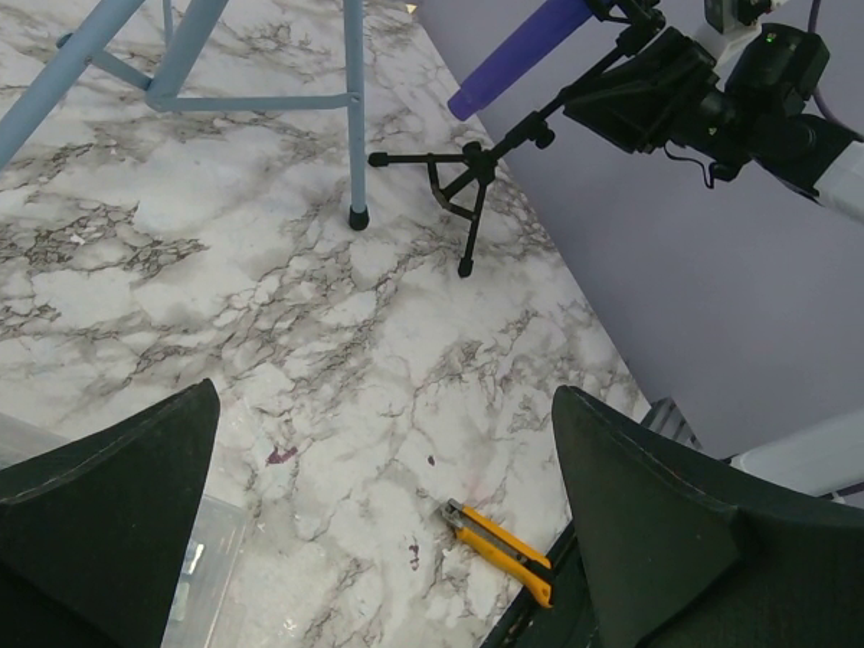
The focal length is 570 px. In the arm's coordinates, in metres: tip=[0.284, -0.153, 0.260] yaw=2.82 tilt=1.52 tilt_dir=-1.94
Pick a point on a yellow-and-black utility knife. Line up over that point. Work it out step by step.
Yellow-and-black utility knife: at (506, 550)
Spot straight below the gripper: (116, 570)
Error right in the image ~ 0.306 m
Error up in the image ~ 0.058 m
Image right, in the arm's axes = (cos(yaw), sin(yaw)) = (cos(2.82), sin(2.82)) = (-0.949, 0.316)
Image up, in the arm's axes = (-sin(yaw), cos(yaw)) = (-0.316, -0.949)
Move = error right * image right + error up * image up = 0.306 * (-0.949, 0.316) + 0.058 * (-0.316, -0.949) = (-0.309, 0.042) m
Goal = tip + move = (0.284, -0.153) + (-0.309, 0.042) = (-0.025, -0.111) m
Length of the move = sqrt((-0.309)**2 + 0.042**2) = 0.312 m
Lined up already (within 0.02 m)? 0.312 >= 0.02, so no
